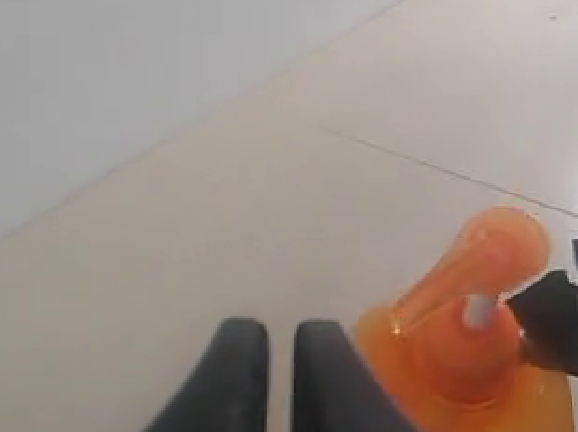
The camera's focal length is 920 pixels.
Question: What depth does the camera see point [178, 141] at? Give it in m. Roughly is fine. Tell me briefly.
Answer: Depth: 0.91 m.

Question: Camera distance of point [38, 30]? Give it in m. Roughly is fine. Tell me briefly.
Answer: Its depth is about 0.67 m.

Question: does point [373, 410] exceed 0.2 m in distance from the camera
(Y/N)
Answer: N

